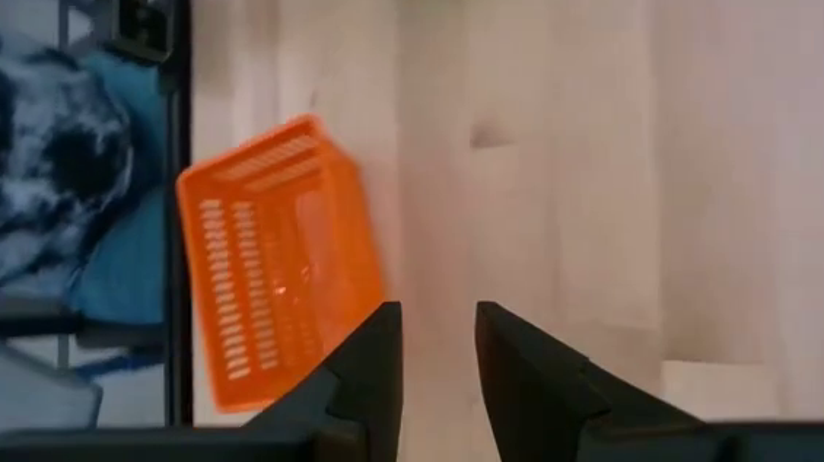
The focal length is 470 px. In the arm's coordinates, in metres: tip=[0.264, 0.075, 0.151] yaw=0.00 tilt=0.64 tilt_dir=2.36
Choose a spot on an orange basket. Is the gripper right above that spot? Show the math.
Orange basket: at (283, 268)
Spot straight below the gripper: (568, 301)
Error right in the picture: about -0.192 m
Error up in the picture: about 0.020 m
Picture right, in the arm's axes = (cos(yaw), sin(yaw)) = (cos(0.00), sin(0.00)) = (1.000, 0.000)
Picture up, in the arm's axes = (-sin(yaw), cos(yaw)) = (0.000, 1.000)
Move = error right * picture right + error up * picture up = -0.192 * (1.000, 0.000) + 0.020 * (0.000, 1.000) = (-0.192, 0.020) m
Target = tip + move = (0.264, 0.075) + (-0.192, 0.020) = (0.072, 0.095) m
Distance to move = sqrt((-0.192)^2 + 0.020^2) = 0.193 m
Lined up (within 0.02 m)? 0.193 >= 0.02, so no
